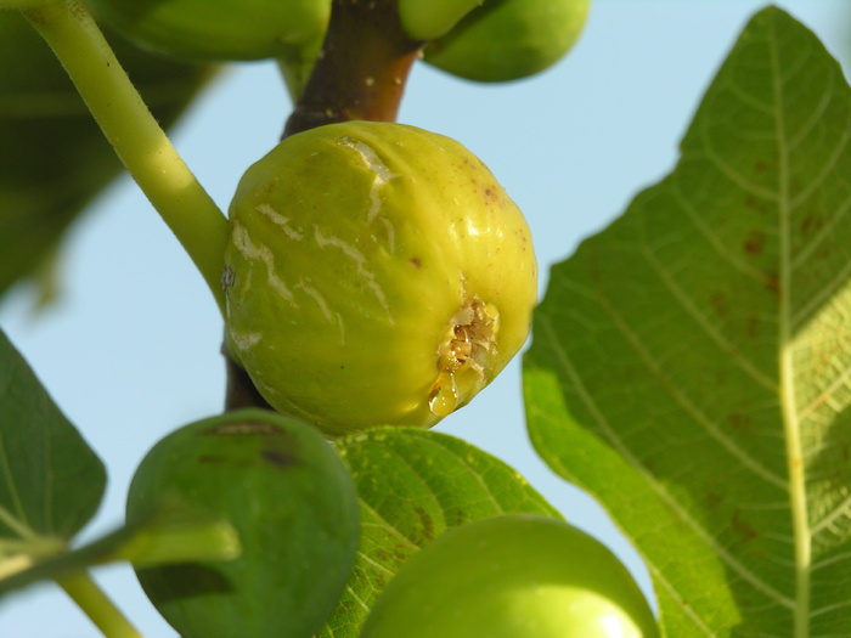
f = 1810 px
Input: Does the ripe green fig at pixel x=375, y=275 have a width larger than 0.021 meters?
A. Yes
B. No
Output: A.
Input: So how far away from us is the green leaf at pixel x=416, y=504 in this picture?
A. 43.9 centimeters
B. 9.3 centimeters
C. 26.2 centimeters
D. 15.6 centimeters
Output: C.
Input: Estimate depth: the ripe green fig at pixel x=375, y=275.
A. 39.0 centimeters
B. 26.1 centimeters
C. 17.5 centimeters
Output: B.
